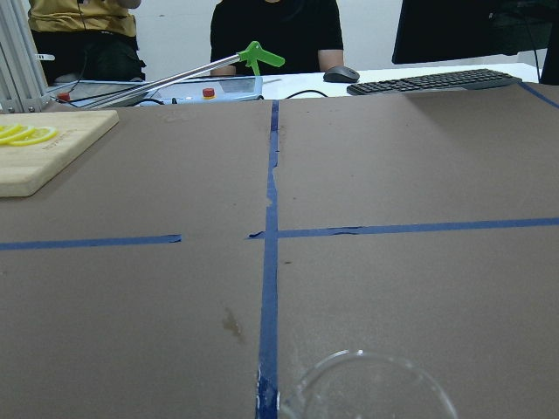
Question: Quick one: pixel <59, 268> nearer the lens than pixel <17, 110>? Write 1 for yes and 0 for no.
Answer: 1

Question: Quick one: pixel <380, 100> nearer the lens than pixel <266, 316>? Write 1 for yes and 0 for no.
Answer: 0

Question: Quick one: pixel <31, 246> nearer the lens than pixel <83, 338>? Write 1 for yes and 0 for no.
Answer: 0

